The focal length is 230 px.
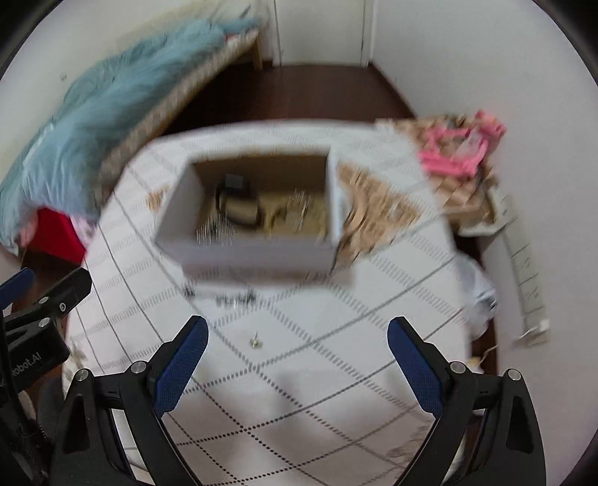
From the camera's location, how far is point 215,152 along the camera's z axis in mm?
350

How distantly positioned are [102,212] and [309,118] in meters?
1.124

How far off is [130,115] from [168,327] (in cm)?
58.0

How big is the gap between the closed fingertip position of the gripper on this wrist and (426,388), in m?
0.081

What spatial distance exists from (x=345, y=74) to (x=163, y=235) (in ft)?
6.810

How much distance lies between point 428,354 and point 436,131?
2.797 ft

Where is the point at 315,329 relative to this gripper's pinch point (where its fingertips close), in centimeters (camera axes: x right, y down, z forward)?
(1.6, 3.7, 8.8)

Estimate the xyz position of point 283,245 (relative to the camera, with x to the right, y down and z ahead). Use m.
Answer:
(-0.011, -0.007, 0.187)

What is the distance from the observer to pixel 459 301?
216mm

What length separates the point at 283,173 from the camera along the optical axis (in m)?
0.265

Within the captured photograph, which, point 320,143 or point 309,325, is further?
point 320,143

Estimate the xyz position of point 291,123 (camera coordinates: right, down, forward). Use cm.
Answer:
(-1.1, -24.0, 37.6)

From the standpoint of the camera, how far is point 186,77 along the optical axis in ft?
2.049

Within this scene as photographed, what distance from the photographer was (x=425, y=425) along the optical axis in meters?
0.159

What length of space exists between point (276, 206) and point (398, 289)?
17.4 cm

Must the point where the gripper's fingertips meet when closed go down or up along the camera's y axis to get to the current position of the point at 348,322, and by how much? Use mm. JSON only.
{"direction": "down", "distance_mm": 31}

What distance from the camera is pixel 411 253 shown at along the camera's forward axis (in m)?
0.248

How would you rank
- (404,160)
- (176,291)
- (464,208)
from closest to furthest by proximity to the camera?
(176,291)
(404,160)
(464,208)

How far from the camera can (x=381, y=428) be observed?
0.542 feet

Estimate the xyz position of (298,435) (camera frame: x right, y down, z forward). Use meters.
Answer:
(0.001, 0.171, 0.168)

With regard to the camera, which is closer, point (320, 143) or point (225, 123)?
point (320, 143)

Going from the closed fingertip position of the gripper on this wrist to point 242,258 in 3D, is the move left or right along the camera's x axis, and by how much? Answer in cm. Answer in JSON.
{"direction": "left", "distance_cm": 5.3}

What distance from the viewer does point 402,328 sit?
93mm

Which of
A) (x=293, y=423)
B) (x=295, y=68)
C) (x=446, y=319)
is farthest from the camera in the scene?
(x=295, y=68)

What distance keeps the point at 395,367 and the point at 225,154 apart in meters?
0.294

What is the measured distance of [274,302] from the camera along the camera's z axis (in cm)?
23.2

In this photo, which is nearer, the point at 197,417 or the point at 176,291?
the point at 197,417
